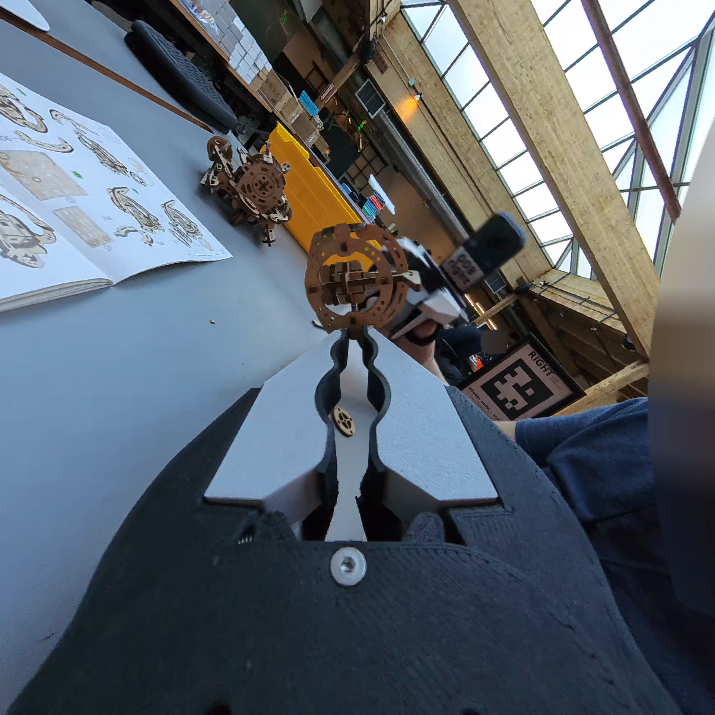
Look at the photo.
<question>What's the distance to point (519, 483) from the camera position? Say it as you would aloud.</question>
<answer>Three inches</answer>
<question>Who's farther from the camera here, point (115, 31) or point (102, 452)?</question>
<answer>Point (115, 31)</answer>
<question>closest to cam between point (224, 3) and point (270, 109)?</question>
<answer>Point (224, 3)</answer>
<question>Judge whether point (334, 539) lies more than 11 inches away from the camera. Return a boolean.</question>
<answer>False</answer>
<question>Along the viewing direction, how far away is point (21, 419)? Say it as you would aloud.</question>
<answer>Four inches</answer>
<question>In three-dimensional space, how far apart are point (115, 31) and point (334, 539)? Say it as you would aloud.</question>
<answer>Twenty-eight inches</answer>
